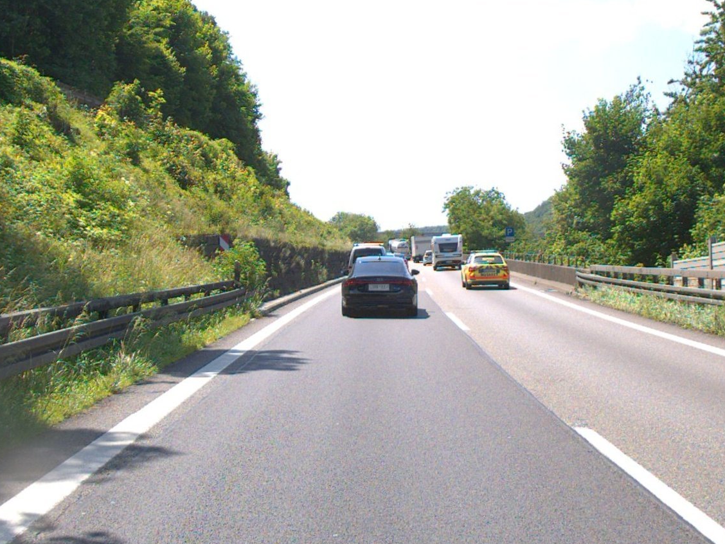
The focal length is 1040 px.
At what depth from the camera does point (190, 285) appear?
915 inches

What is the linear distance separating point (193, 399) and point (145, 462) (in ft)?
10.7

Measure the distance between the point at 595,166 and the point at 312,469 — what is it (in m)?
43.7

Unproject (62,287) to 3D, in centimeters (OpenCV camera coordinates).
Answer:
(-453, 22, 1563)

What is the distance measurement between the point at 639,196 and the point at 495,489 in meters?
40.1

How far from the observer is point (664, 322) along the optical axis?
2280cm

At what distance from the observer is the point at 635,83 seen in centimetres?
7570

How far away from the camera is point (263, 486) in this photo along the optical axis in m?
7.08

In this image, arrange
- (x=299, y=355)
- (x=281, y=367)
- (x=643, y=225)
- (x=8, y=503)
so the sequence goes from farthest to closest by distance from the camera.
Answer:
1. (x=643, y=225)
2. (x=299, y=355)
3. (x=281, y=367)
4. (x=8, y=503)

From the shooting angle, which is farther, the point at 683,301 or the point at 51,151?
the point at 51,151

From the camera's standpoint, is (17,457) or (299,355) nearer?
(17,457)

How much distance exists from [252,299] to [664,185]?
2412cm

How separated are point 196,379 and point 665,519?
7.55 m

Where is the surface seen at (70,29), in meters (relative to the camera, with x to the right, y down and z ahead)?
(-13.30, -10.53, 46.91)

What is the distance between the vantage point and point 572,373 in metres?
13.4

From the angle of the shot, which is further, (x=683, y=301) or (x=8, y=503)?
(x=683, y=301)

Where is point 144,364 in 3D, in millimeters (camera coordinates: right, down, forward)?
(-2692, 1093, 12844)

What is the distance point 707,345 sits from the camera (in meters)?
17.5

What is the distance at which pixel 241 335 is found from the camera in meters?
19.3

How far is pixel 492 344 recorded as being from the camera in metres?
17.4

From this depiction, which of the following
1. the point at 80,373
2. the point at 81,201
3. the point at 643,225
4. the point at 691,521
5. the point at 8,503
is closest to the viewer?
the point at 691,521

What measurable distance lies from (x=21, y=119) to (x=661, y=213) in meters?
27.5

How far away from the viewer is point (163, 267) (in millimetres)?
20461
